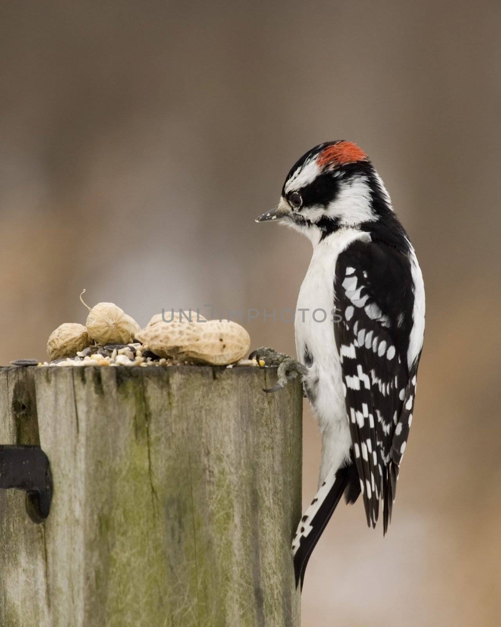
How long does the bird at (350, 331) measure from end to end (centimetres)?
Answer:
around 14.8 cm
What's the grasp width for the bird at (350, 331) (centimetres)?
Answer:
around 5.7 cm
